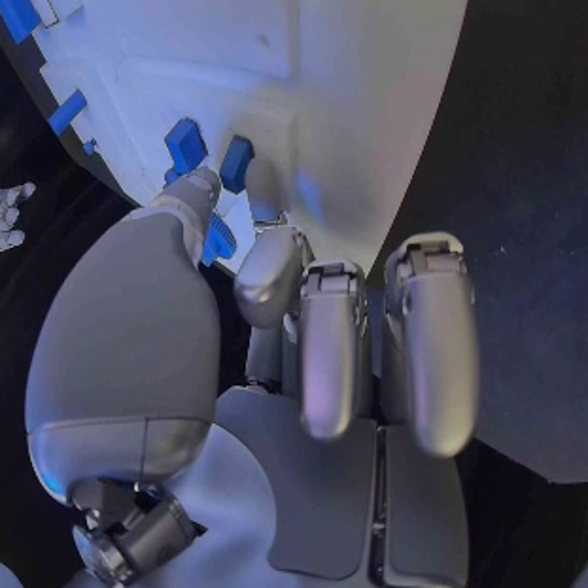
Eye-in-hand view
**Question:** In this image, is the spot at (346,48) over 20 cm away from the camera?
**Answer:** no

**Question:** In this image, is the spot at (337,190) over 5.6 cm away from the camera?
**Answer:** yes

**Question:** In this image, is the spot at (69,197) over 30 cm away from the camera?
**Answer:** yes

